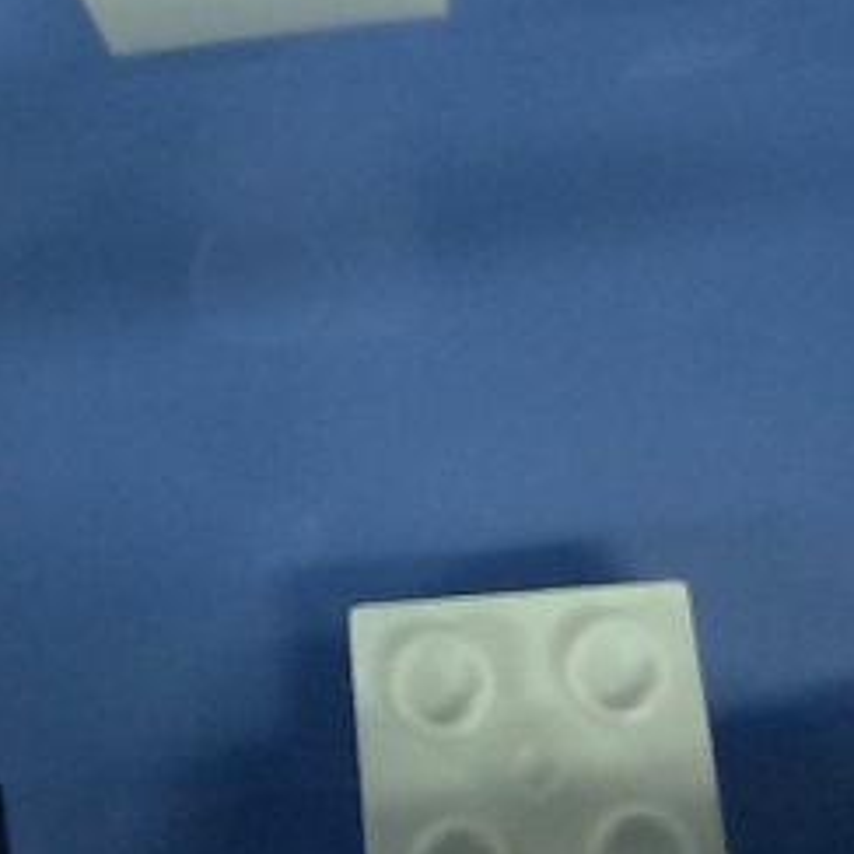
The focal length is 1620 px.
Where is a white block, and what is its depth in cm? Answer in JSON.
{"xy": [533, 722], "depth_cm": 14.4}
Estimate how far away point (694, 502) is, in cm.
17.1
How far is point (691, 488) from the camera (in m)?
0.172
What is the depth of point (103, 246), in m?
0.183
